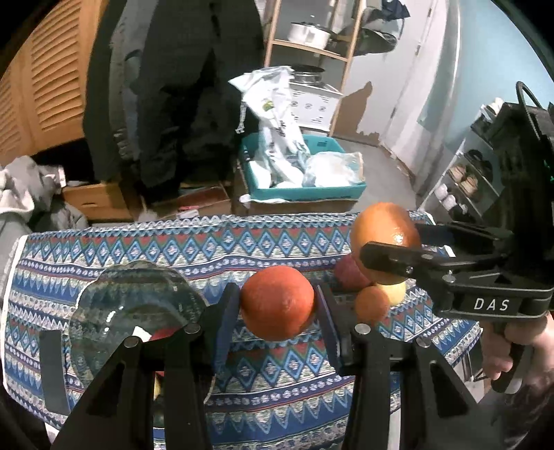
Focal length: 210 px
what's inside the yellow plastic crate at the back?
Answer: the crate at the back is actually teal, and it has whitish plastic bags in it.
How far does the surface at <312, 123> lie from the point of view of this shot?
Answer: About 70.2cm.
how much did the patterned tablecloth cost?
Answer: a photo can't show what the patterned cloth cost, so i can't tell.
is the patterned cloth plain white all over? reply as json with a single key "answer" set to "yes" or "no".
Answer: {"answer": "no"}
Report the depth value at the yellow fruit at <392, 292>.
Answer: About 32.1cm.
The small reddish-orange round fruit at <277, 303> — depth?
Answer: About 10.4cm.
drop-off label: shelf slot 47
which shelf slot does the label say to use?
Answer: the label says shelf slot 47.
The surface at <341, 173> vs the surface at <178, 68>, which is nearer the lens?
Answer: The surface at <178, 68>.
